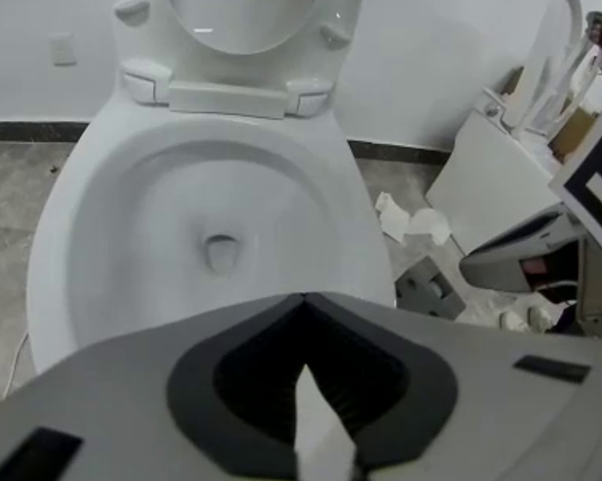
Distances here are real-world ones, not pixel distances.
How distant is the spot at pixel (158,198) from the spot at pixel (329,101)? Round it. 34 centimetres
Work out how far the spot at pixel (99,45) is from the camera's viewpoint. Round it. 41 centimetres
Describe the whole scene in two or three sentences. A white toilet with its lid raised stands against a white wall on a grey floor, seen from above. Pale scraps and assorted objects lie on the floor to the right, near a white box-like object. Grey and black parts of the gripper fill the bottom of the view.
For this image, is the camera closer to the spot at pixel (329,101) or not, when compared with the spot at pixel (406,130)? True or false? true
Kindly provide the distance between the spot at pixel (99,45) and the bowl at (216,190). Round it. 61 centimetres
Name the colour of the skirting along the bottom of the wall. Black or very dark
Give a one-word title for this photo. Bathroom
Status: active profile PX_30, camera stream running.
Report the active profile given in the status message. PX_30
